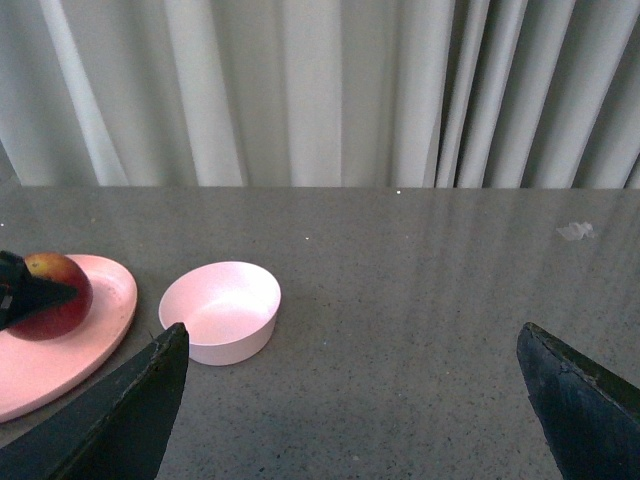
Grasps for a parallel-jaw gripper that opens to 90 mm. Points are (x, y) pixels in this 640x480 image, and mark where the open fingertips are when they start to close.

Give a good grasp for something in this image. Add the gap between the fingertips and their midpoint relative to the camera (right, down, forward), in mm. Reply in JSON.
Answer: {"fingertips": [[252, 314], [298, 312]], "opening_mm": 49, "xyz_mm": [-49, 74, 428]}

